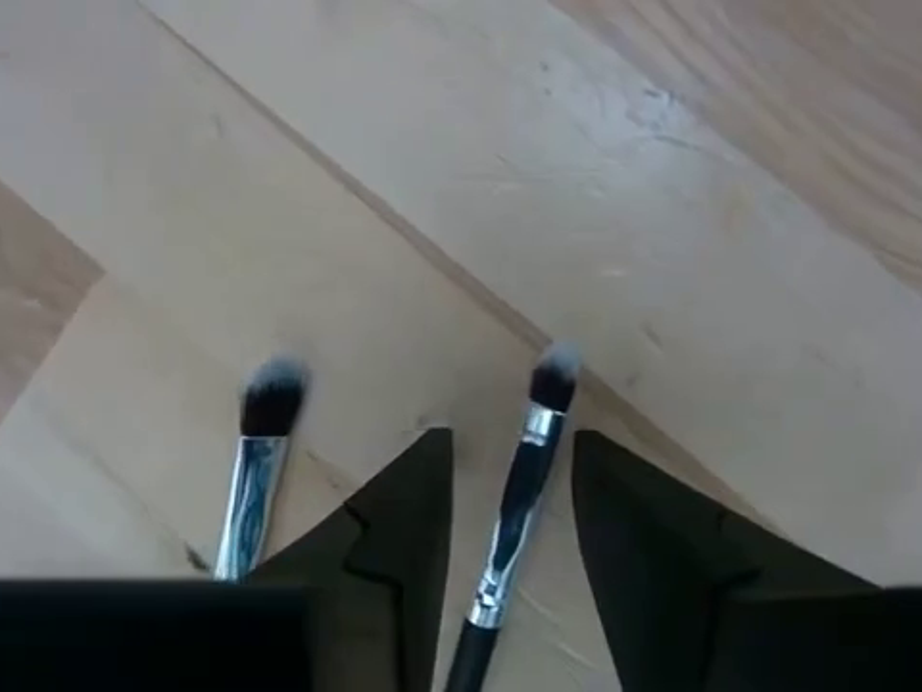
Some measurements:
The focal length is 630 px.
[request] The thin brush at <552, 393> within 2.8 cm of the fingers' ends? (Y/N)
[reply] Y
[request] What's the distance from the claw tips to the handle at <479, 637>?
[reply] 3.0 cm
